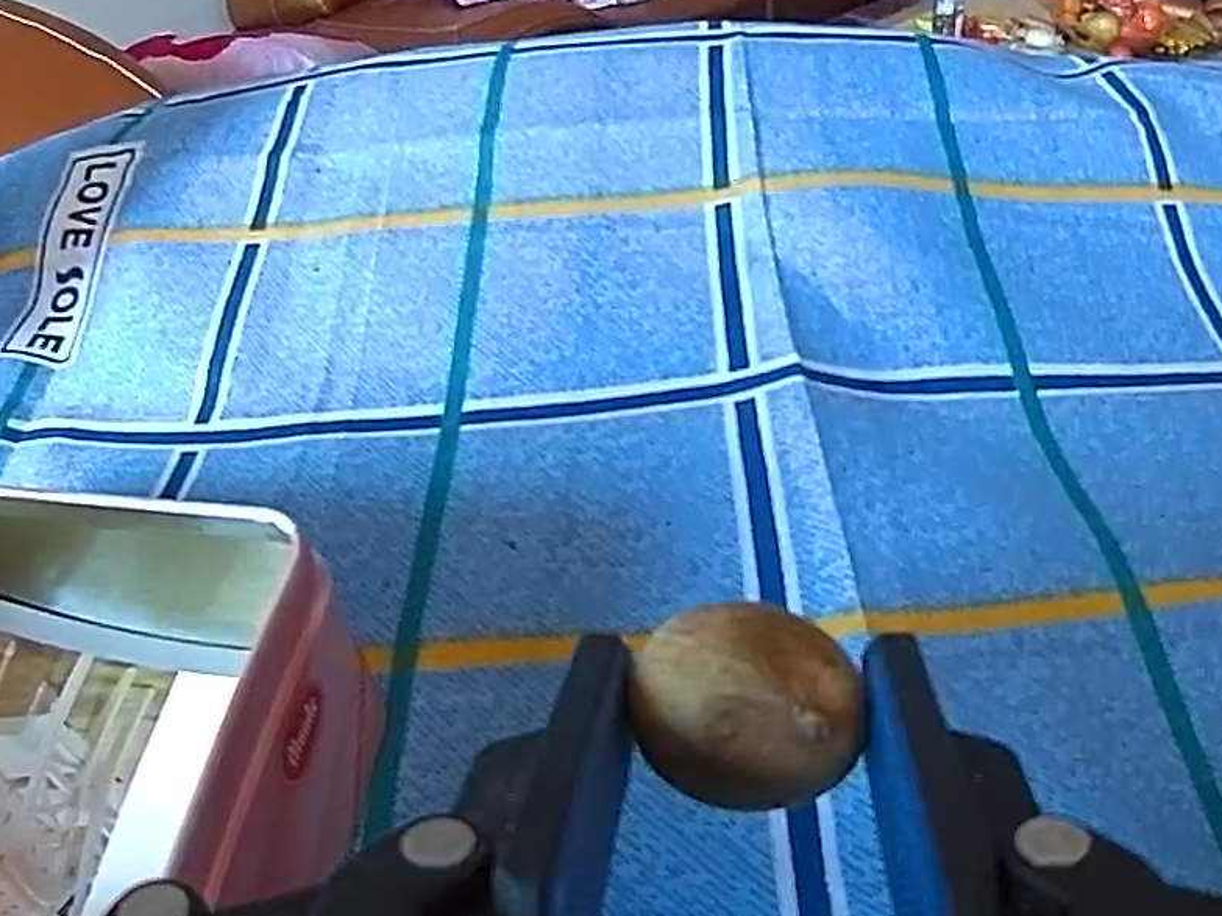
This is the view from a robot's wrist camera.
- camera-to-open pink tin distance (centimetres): 16
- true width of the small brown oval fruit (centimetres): 3
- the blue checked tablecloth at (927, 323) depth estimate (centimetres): 26
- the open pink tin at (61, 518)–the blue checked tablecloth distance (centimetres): 22
